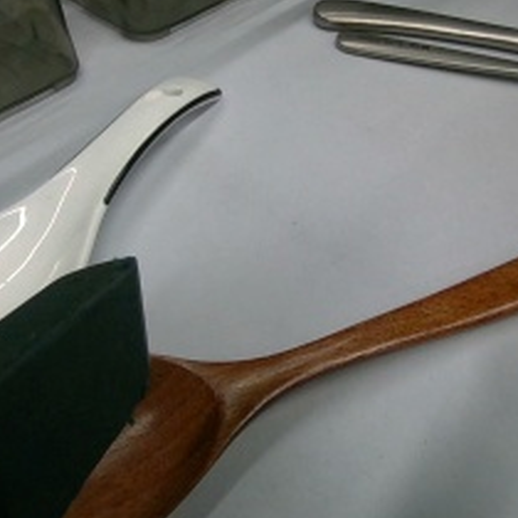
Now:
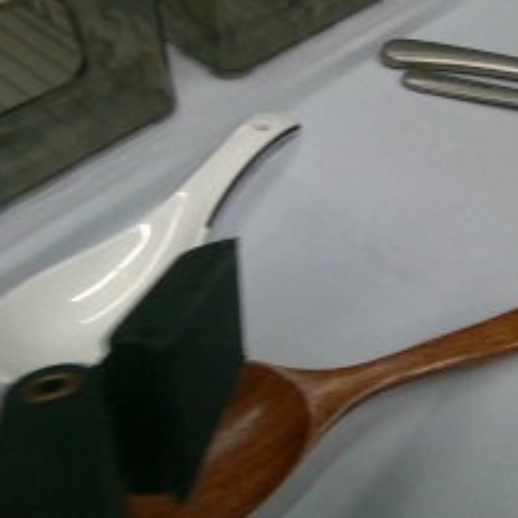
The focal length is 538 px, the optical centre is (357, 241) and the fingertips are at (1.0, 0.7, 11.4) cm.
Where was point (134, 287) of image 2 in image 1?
[13, 275]
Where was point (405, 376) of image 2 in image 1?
[331, 364]
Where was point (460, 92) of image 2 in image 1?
[400, 55]
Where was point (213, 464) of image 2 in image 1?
[104, 479]
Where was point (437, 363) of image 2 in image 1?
[368, 349]
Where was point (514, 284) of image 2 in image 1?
[455, 258]
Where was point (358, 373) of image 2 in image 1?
[278, 363]
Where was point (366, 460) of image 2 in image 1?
[287, 460]
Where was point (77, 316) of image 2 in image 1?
out of view
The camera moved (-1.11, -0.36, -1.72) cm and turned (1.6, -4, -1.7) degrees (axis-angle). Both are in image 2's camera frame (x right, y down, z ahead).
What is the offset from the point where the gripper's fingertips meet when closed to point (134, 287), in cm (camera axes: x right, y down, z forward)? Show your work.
Match in image 1: (13, 275)
Lens distortion: small
With the camera's turn undone = (13, 275) rotated by (-1.6, 4, 1.7) degrees = (62, 279)
Shift in x = 62 - 134 = -72 px
Pixels from centre = 62 - 357 = -295 px
Depth = (focal length × move right - pixels from centre × move ahead) / shift = (538 × (-1.11) - (-295) × (-1.72)) / (-72) = (-597.18 - 507.4) / (-72) = -1104.58 / (-72) = 15.3 cm
Right of the camera = (x - centre x) × depth / focal length = (134 - 357) × 15.3 / 538 = -6.3 cm
Down from the camera = (y - centre y) × depth / focal length = (287 - 241) × 15.3 / 538 = 1.3 cm
From the fingertips = (right, down, depth) - fingertips = (-6.3, 1.3, 15.3) - (1.0, 0.7, 11.4) = (-7.3, 0.6, 3.9) cm
Would the fingertips close on that exact spot? no
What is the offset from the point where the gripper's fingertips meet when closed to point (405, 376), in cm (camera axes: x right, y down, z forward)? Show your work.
Match in image 1: (331, 364)
Lens distortion: small
With the camera's turn undone = (331, 364) rotated by (-1.6, 4, 1.7) degrees = (365, 379)
Shift in x = 365 - 405 = -40 px
Pixels from centre = 365 - 357 = 8 px
Depth = (focal length × move right - pixels from centre × move ahead) / shift = (538 × (-1.11) - 8 × (-1.72)) / (-40) = (-597.18 - (-13.76)) / (-40) = -583.42 / (-40) = 14.6 cm
Right of the camera = (x - centre x) × depth / focal length = (405 - 357) × 14.6 / 538 = 1.3 cm
Down from the camera = (y - centre y) × depth / focal length = (376 - 241) × 14.6 / 538 = 3.7 cm
From the fingertips = (right, down, depth) - fingertips = (1.3, 3.7, 14.6) - (1.0, 0.7, 11.4) = (0.3, 3.0, 3.2) cm
Would the fingertips close on that exact spot? no
